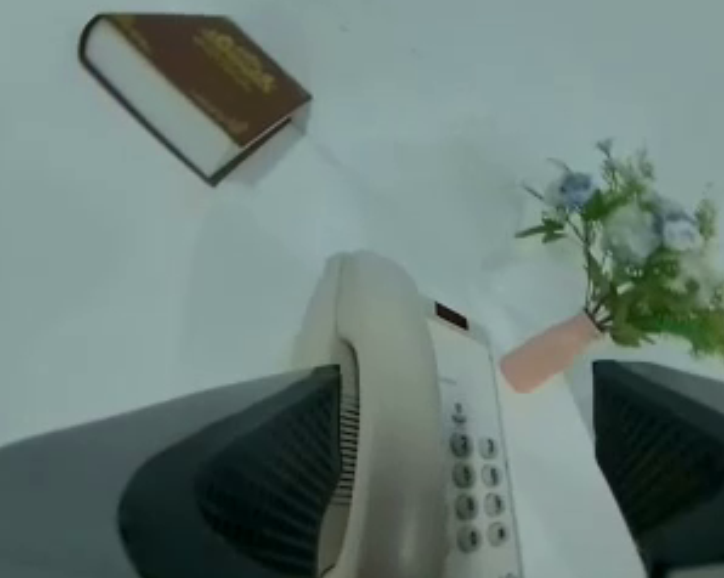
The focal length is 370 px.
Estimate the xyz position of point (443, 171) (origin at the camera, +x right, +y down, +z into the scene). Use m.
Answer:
(0.108, -0.161, 0.479)

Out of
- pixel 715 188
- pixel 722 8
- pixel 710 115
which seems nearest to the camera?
pixel 722 8

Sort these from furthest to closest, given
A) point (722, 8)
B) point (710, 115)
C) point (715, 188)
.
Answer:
point (715, 188)
point (710, 115)
point (722, 8)

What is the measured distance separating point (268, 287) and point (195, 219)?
7.2 cm

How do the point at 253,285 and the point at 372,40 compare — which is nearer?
the point at 253,285

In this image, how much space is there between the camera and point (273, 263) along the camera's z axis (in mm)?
306

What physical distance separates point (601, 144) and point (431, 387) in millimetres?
346

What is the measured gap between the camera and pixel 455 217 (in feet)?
1.713

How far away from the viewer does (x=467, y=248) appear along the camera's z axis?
55.3 cm

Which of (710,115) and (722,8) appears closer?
(722,8)

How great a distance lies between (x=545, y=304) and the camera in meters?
0.613

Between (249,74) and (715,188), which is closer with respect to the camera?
(249,74)

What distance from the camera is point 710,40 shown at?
28.6cm

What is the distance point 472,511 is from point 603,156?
0.376m

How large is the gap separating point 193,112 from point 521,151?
0.400 meters

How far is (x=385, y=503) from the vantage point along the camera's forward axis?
0.149m

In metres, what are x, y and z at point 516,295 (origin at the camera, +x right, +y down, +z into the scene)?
(0.261, 0.019, 0.604)

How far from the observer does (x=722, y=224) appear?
472mm

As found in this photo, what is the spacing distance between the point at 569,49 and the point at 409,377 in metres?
0.449

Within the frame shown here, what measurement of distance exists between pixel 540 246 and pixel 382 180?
10.81 inches

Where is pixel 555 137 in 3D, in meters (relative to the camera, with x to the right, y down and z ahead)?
(0.261, -0.203, 0.423)

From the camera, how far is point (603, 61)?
346 mm

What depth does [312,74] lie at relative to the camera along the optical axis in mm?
420
